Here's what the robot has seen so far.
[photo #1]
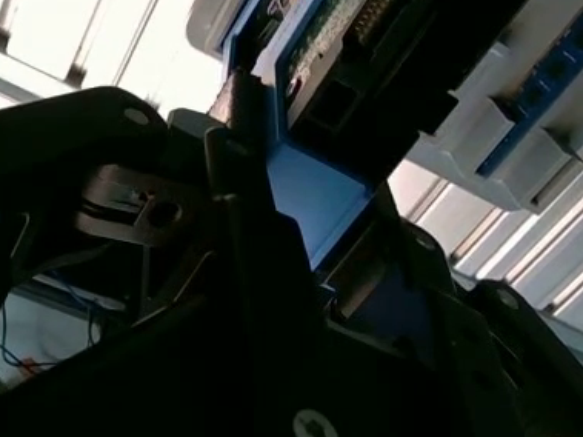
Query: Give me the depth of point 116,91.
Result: 10.9 cm
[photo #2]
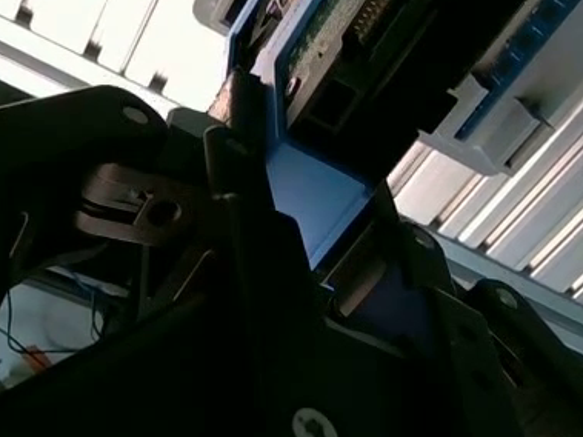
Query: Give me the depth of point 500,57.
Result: 32.9 cm
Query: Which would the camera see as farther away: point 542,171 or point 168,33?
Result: Point 542,171
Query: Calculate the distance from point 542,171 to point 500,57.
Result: 9.0 cm
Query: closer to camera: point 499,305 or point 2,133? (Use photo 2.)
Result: Point 2,133
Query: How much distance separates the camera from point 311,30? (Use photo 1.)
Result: 14.3 cm
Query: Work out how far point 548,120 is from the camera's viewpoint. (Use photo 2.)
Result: 35.9 cm
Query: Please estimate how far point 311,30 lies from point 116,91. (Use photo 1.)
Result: 5.5 cm
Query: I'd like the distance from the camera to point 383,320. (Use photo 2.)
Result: 11.2 cm
